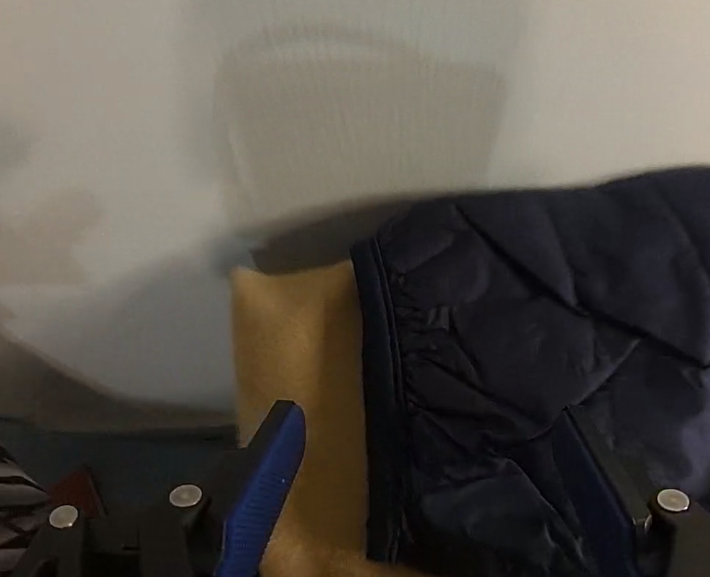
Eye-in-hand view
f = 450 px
From where this photo was taken, how far away is the spot at pixel <93, 125> (inches)? Just the number.
Answer:
4.7
For the spot at pixel <544, 53> and the spot at pixel <124, 150>, whose distance to the camera is larger?
Answer:
spot at pixel <124, 150>
How far away from the viewer does the spot at pixel <184, 36> sit (inches)? Just the number.
Answer:
3.9
From where this photo was taken, how far away is the spot at pixel <479, 66> (inches)? Just the number.
Answer:
4.5
Where along the depth axis is the spot at pixel <320, 129>, counting from the camera (inches)? Just the number.
Answer:
5.2
What is the depth value of the spot at pixel <284, 177> (inches)? Just the number.
Answer:
5.8
What distance is there between the spot at pixel <320, 129> and the spot at pixel <93, 125> (inches)? Just the number.
Answer:
2.9
